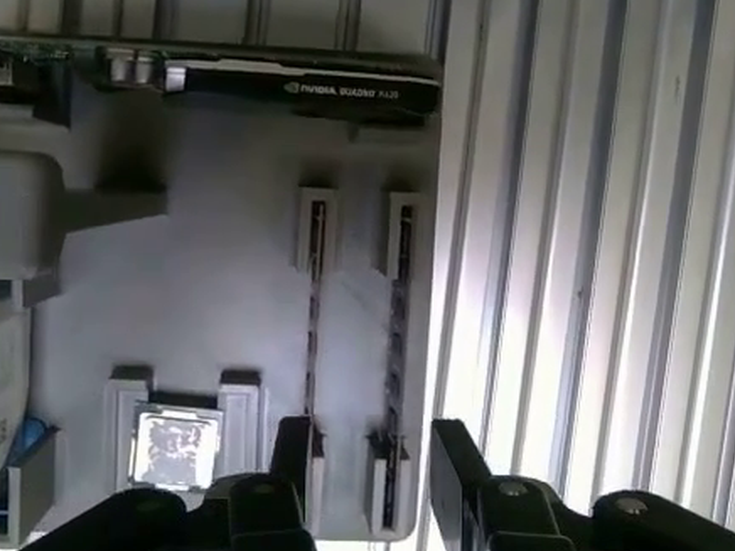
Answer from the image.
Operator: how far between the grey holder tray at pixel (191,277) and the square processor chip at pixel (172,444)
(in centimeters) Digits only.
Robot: 7.0
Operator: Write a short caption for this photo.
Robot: A gripper reaches over a grey tray holding computer parts.
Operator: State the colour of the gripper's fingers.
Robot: The gripper's fingers are black.
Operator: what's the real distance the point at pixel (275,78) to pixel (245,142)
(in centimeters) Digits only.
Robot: 7.6
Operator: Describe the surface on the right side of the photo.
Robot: It is a pale, ribbed surface with long parallel ridges that looks like metal.
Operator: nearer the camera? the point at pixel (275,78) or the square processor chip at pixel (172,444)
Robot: point at pixel (275,78)
